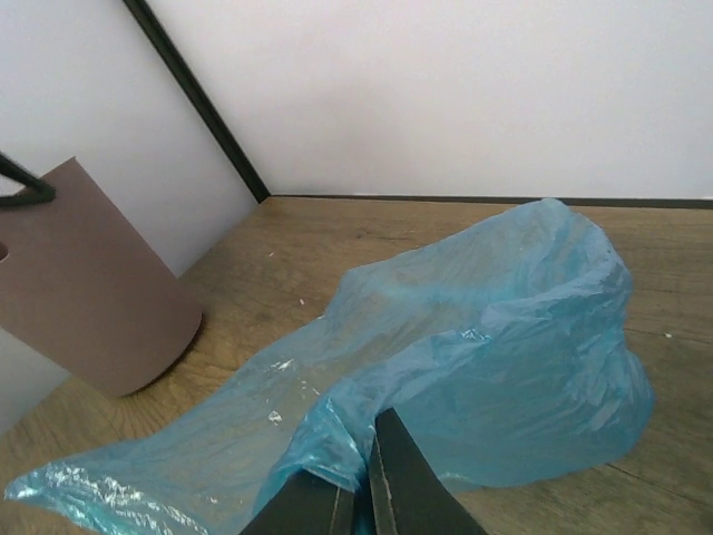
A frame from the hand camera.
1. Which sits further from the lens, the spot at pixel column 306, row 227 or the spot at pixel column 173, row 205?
the spot at pixel column 173, row 205
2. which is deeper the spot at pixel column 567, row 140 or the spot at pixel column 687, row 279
the spot at pixel column 567, row 140
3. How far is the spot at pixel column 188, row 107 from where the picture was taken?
approximately 91.8cm
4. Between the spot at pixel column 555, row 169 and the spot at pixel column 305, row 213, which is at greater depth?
the spot at pixel column 305, row 213
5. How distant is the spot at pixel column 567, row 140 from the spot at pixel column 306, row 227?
approximately 44.7cm
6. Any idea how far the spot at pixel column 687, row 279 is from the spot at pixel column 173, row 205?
approximately 88.2cm
